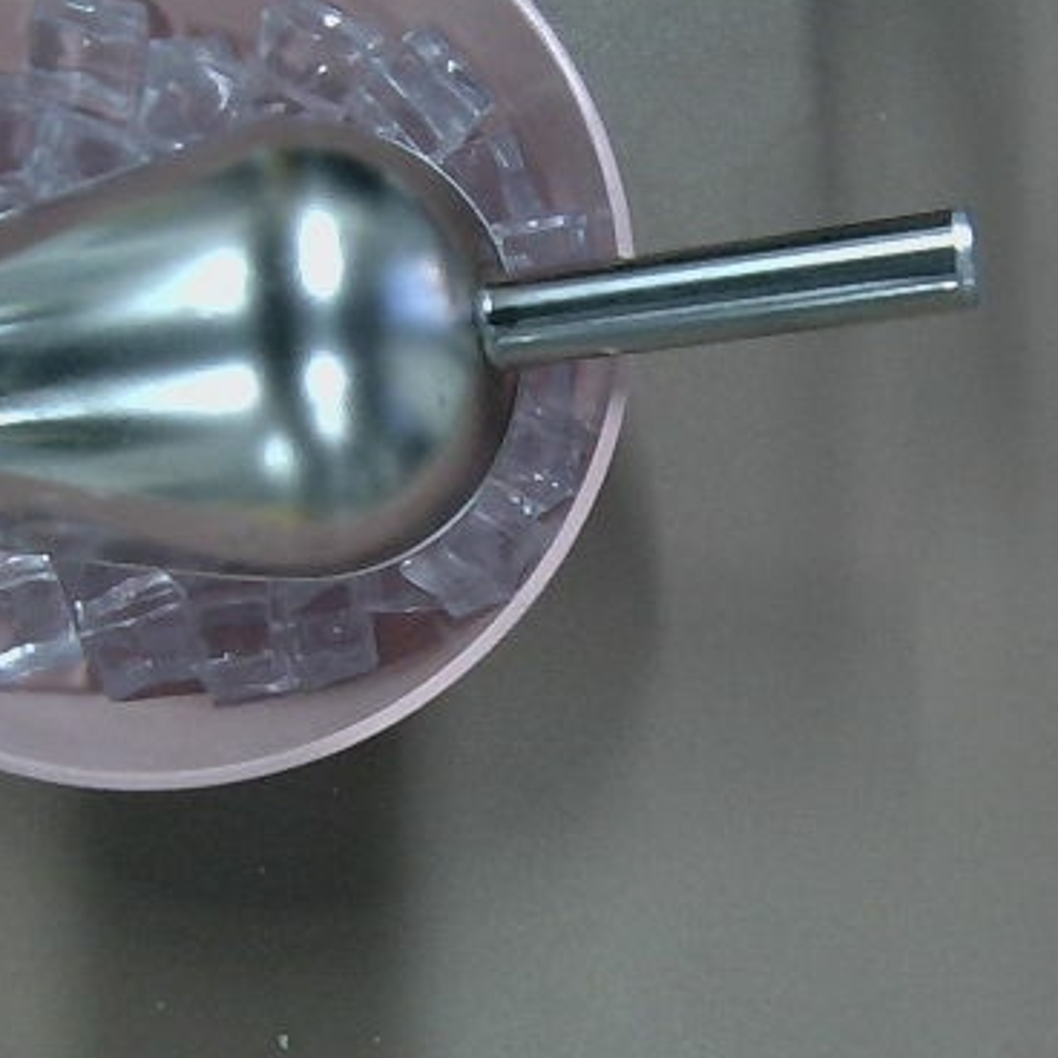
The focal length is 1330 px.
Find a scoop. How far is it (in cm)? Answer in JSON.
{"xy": [228, 360], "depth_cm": 25.7}
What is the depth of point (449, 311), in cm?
25.7
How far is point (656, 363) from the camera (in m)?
0.367
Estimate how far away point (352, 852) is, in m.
0.364
